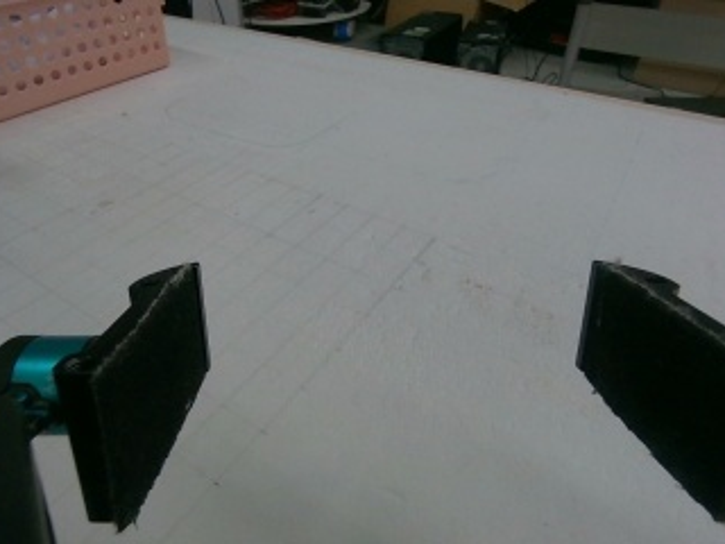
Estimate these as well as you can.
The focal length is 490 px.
[INFO] point (286, 472) camera range: 17 cm
[INFO] estimated 3D distance, point (306, 472) to point (198, 461): 4 cm
[INFO] distant one of point (198, 461), point (692, 214): Point (692, 214)
[INFO] nearer of point (254, 502) and point (48, 46): Point (254, 502)
[INFO] point (306, 472) depth estimate: 17 cm
[INFO] point (354, 96) camera distance: 43 cm
